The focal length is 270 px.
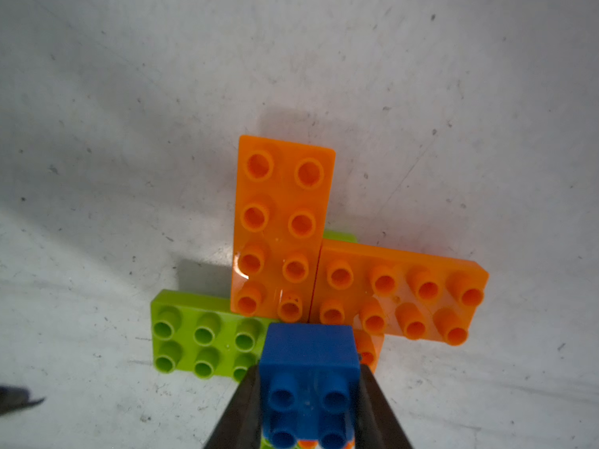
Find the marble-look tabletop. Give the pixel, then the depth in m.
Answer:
(103, 115), 0.105 m

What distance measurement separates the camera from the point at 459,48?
0.300ft

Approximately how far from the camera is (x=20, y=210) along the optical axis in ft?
0.39

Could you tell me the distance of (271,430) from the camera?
0.217ft

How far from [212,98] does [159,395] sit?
14.4 cm

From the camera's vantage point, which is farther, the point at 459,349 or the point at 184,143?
the point at 459,349

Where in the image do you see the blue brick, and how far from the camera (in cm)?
(309, 349), 8.6 cm

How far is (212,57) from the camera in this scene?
9.7 centimetres

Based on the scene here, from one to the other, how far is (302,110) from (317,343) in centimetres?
7.8

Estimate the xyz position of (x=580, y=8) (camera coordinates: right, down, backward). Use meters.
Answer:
(0.095, -0.068, -0.086)

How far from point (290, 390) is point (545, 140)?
0.409 ft

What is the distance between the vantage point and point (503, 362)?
0.423ft

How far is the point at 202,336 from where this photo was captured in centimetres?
10.9

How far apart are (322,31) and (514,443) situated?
220 millimetres

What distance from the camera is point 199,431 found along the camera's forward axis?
6.04 inches

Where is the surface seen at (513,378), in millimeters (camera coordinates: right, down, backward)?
(112, 75, -131)

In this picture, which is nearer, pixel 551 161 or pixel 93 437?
pixel 551 161

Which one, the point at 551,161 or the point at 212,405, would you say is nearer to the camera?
the point at 551,161

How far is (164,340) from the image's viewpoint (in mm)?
111
